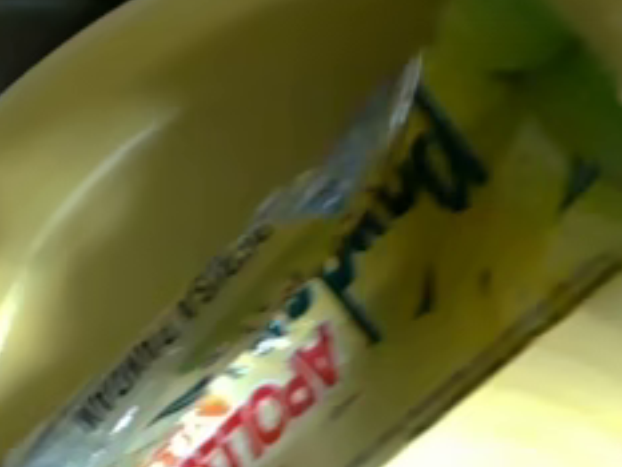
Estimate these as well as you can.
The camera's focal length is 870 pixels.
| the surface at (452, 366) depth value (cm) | 11.3 |
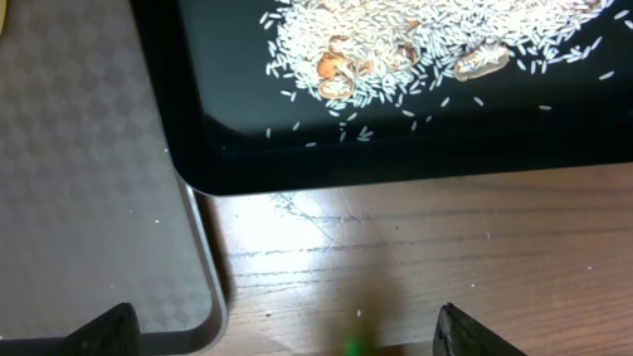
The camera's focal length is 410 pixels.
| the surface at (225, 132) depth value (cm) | 24.8 |
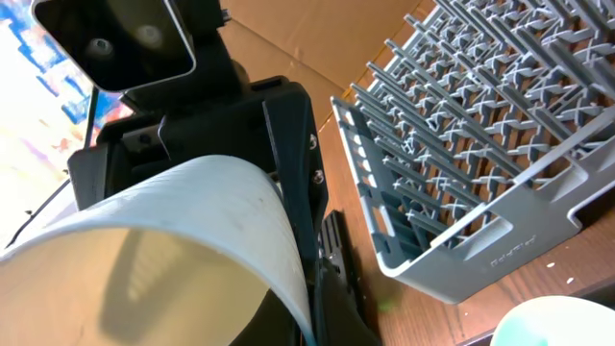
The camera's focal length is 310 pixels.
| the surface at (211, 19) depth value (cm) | 13.0 |
